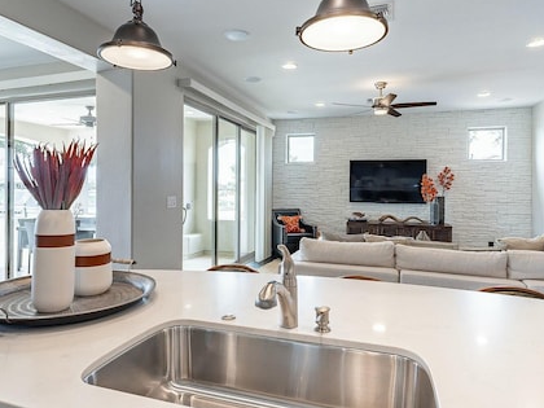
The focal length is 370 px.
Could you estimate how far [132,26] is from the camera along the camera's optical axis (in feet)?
5.49

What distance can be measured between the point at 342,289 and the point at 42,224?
45.8 inches

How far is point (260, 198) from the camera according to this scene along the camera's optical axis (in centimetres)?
683

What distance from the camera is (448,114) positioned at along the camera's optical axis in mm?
6557

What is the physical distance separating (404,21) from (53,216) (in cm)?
297

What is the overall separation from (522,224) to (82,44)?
6.78m

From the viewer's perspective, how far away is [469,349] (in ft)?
3.47

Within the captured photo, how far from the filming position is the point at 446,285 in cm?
280

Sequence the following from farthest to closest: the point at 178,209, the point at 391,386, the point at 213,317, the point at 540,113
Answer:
the point at 540,113 > the point at 178,209 > the point at 213,317 > the point at 391,386

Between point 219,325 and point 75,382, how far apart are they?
47cm

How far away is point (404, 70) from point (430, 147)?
8.99 ft

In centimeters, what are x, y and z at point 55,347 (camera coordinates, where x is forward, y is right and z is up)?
(102, -59, -39)

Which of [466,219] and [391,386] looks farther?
[466,219]

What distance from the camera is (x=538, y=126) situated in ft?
19.6

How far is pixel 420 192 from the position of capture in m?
6.65

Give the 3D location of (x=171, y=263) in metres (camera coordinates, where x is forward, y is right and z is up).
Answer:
(3.89, -1.04, -0.61)

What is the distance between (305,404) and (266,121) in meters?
5.93

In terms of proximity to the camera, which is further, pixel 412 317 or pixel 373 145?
pixel 373 145

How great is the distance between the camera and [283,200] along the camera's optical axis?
7.54 meters

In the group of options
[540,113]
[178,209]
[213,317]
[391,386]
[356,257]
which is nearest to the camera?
[391,386]

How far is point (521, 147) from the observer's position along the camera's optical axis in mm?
6261

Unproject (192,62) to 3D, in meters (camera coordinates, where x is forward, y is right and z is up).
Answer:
(4.00, -0.87, 1.54)

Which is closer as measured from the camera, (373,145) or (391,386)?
(391,386)
